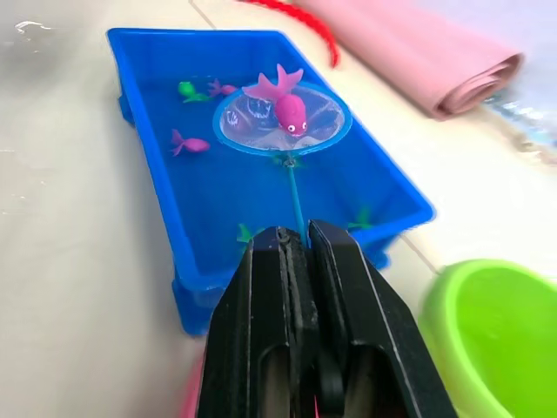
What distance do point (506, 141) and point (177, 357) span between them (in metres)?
0.524

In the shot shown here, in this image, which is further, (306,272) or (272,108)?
(272,108)

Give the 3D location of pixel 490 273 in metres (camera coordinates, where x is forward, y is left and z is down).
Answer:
(0.204, -0.128, 0.041)

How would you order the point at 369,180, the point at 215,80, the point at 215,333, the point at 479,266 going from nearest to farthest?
1. the point at 215,333
2. the point at 479,266
3. the point at 369,180
4. the point at 215,80

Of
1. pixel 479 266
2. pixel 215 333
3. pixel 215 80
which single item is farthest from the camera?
pixel 215 80

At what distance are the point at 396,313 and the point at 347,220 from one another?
24.0cm

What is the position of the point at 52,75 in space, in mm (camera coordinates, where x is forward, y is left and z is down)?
(379, 256, -148)

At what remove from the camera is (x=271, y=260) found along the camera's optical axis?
69 millimetres

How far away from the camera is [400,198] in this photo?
25.9 cm

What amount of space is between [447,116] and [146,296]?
47.8 centimetres

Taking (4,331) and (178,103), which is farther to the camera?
(178,103)

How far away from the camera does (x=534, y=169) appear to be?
0.463 metres

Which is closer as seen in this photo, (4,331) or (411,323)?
(411,323)

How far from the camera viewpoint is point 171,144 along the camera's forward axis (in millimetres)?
325

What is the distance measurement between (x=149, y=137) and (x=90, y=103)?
169 millimetres

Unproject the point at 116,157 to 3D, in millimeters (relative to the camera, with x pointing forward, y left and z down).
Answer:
(314, 152, -45)

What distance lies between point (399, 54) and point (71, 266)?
1.666 ft

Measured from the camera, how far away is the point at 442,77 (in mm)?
478

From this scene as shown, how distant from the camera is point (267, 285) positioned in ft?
0.207

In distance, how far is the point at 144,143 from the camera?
0.236 meters

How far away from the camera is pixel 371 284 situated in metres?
0.066

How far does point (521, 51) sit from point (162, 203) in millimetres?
569

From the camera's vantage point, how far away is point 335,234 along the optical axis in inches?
3.11
